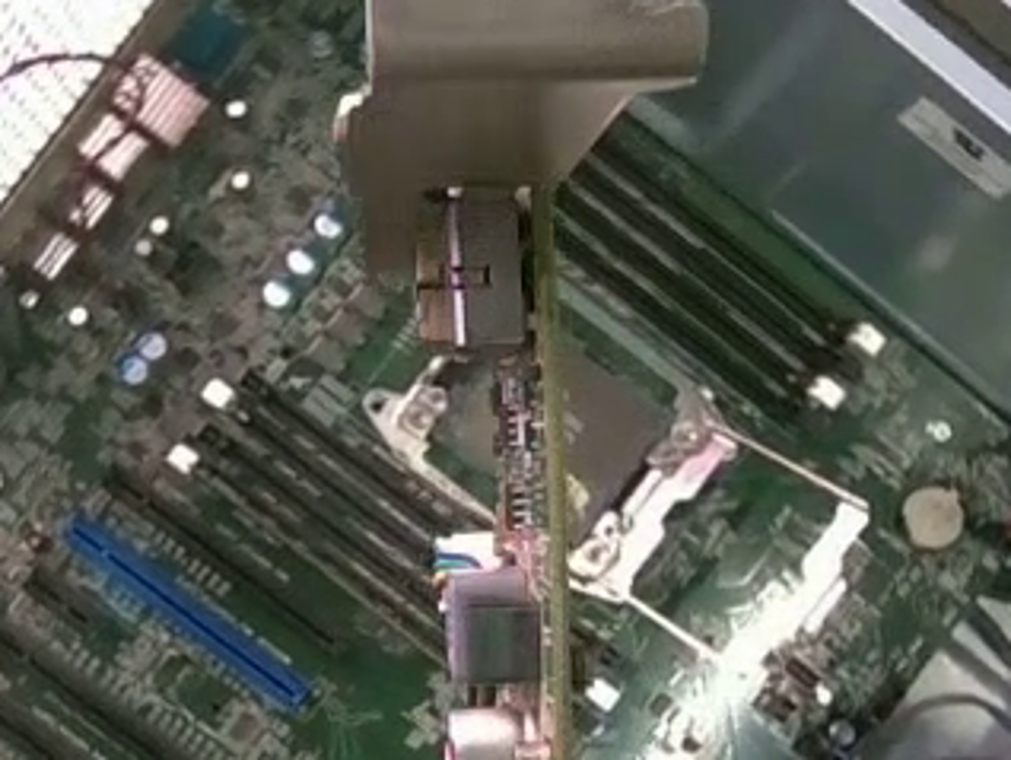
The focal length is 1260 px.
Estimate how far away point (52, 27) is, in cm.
30.6
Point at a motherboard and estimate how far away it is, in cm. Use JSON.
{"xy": [131, 678], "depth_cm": 39.4}
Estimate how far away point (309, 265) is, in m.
0.382
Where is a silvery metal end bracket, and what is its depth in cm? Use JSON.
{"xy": [513, 46], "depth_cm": 9.7}
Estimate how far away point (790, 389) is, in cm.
38.9
